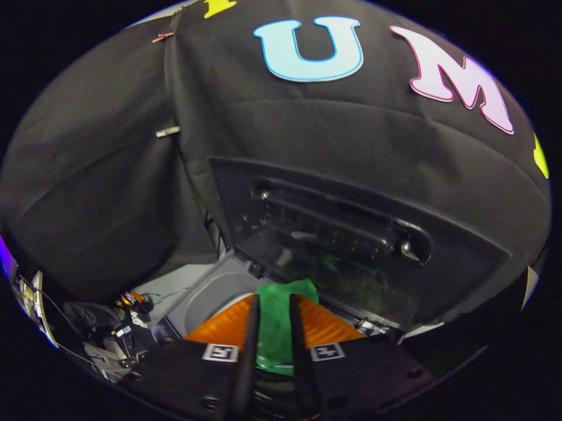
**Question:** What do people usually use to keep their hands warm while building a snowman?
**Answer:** Gloves or mittens

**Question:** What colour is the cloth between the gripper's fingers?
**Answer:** Green

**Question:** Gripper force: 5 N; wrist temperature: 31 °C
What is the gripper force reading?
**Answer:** 5 N

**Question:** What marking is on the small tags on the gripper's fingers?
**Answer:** A black and white square pattern

**Question:** How far back from the lens is point (x=300, y=88)? I need it in centimetres. Leave out the unit.
**Answer:** 42.2

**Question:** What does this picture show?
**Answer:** A gripper holds a piece of cloth in front of an open lid, with a fabric backdrop and large cut-out letters behind it.

